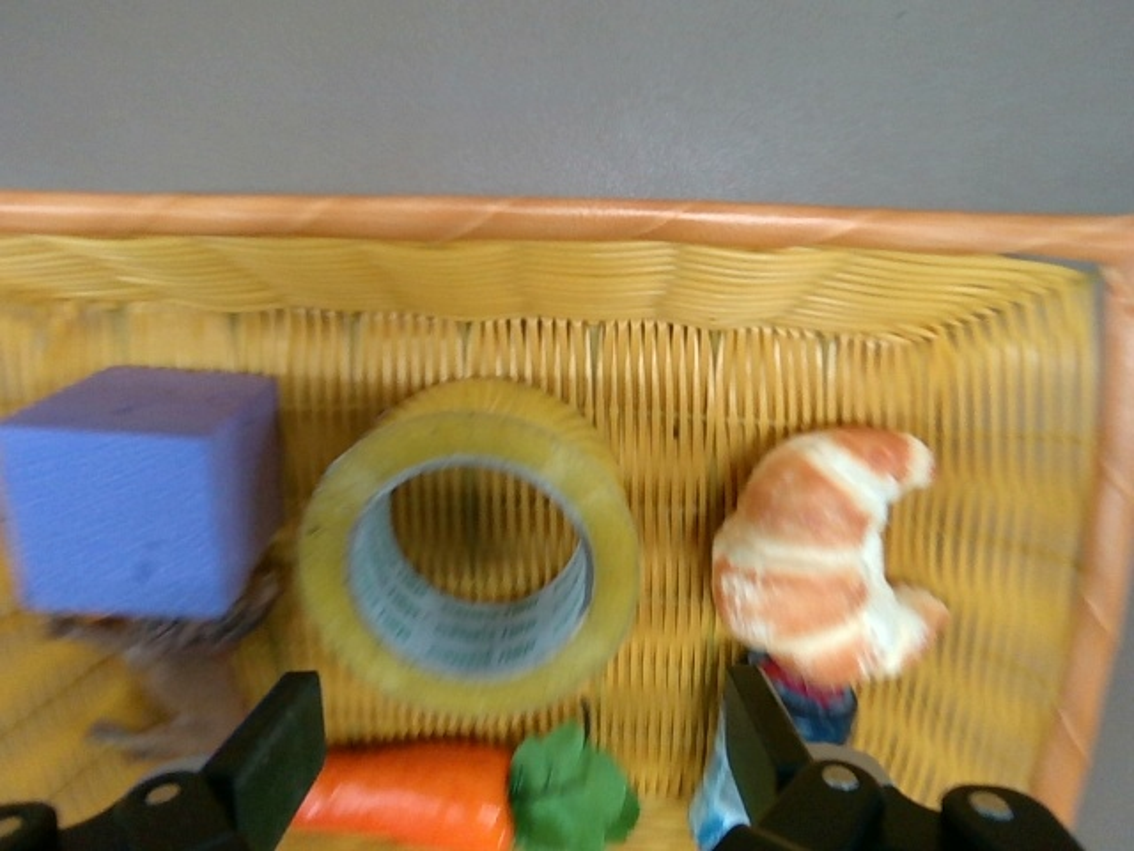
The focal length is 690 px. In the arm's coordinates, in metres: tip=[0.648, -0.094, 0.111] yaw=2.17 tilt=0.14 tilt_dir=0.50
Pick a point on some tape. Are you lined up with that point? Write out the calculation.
Tape: at (438, 651)
Spot straight below the gripper: (544, 509)
Error right in the image ≈ -0.037 m
Error up in the image ≈ -0.040 m
Image right, in the arm's axes = (cos(yaw), sin(yaw)) = (cos(2.17), sin(2.17)) = (-0.564, 0.826)
Image up, in the arm's axes = (-sin(yaw), cos(yaw)) = (-0.826, -0.564)
Move = error right × image right + error up × image up = -0.037 × (-0.564, 0.826) + (-0.040) × (-0.826, -0.564) = (0.054, -0.008) m
Goal = tip + move = (0.648, -0.094) + (0.054, -0.008) = (0.702, -0.102) m
Distance to move = √(0.054² + (-0.008)²) = 0.055 m
Lined up (within 0.02 m)? 0.055 ≥ 0.02, so no
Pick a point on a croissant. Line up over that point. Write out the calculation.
Croissant: at (801, 589)
Spot straight below the gripper: (544, 509)
Error right in the image ≈ 0.088 m
Error up in the image ≈ -0.012 m
Image right, in the arm's axes = (cos(yaw), sin(yaw)) = (cos(2.17), sin(2.17)) = (-0.564, 0.826)
Image up, in the arm's axes = (-sin(yaw), cos(yaw)) = (-0.826, -0.564)
Move = error right × image right + error up × image up = 0.088 × (-0.564, 0.826) + (-0.012) × (-0.826, -0.564) = (-0.040, 0.079) m
Goal = tip + move = (0.648, -0.094) + (-0.040, 0.079) = (0.608, -0.015) m
Distance to move = √((-0.040)² + 0.079²) = 0.089 m
Lined up to begin with (within 0.02 m)? 0.089 ≥ 0.02, so no
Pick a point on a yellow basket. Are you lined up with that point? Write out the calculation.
Yellow basket: at (711, 332)
Spot straight below the gripper: (544, 509)
Error right in the image ≈ 0.062 m
Error up in the image ≈ 0.070 m
Image right, in the arm's axes = (cos(yaw), sin(yaw)) = (cos(2.17), sin(2.17)) = (-0.564, 0.826)
Image up, in the arm's axes = (-sin(yaw), cos(yaw)) = (-0.826, -0.564)
Move = error right × image right + error up × image up = 0.062 × (-0.564, 0.826) + 0.070 × (-0.826, -0.564) = (-0.093, 0.012) m
Goal = tip + move = (0.648, -0.094) + (-0.093, 0.012) = (0.555, -0.082) m
Distance to move = √((-0.093)² + 0.012²) = 0.094 m
Lined up (within 0.02 m)? 0.094 ≥ 0.02, so no
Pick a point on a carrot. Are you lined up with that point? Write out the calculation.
Carrot: at (422, 793)
Spot straight below the gripper: (544, 509)
Error right in the image ≈ -0.050 m
Error up in the image ≈ -0.112 m
Image right, in the arm's axes = (cos(yaw), sin(yaw)) = (cos(2.17), sin(2.17)) = (-0.564, 0.826)
Image up, in the arm's axes = (-sin(yaw), cos(yaw)) = (-0.826, -0.564)
Move = error right × image right + error up × image up = -0.050 × (-0.564, 0.826) + (-0.112) × (-0.826, -0.564) = (0.121, 0.022) m
Goal = tip + move = (0.648, -0.094) + (0.121, 0.022) = (0.769, -0.072) m
Distance to move = √(0.121² + 0.022²) = 0.123 m
Lined up (within 0.02 m)? 0.123 ≥ 0.02, so no
